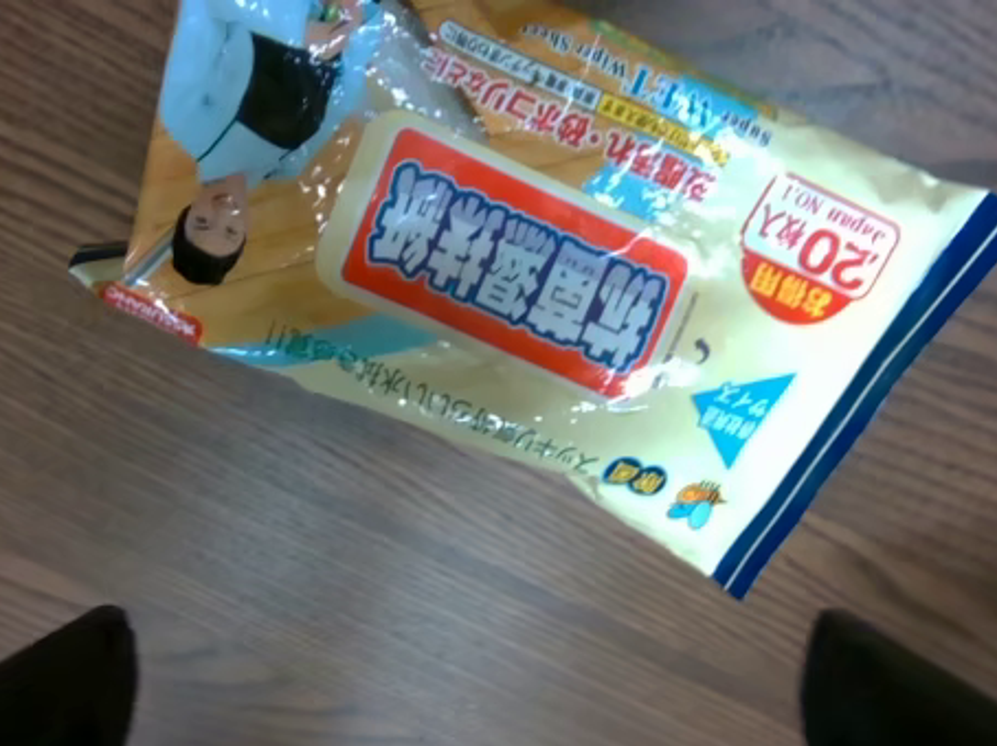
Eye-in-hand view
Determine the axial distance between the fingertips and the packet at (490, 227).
4.5 inches

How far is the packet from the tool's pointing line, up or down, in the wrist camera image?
Up: 1.2 inches

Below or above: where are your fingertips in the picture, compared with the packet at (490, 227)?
Below

